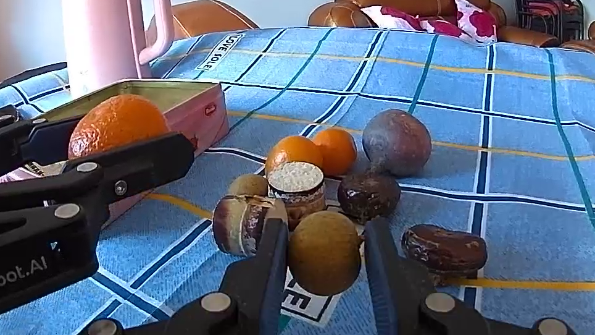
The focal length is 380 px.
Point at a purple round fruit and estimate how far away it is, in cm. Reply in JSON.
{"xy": [395, 139], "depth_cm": 24.9}
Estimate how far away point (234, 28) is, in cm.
132.2
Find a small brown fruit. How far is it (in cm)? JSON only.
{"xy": [323, 248], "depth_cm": 10.7}
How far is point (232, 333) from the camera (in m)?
0.07
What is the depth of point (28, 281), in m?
0.07
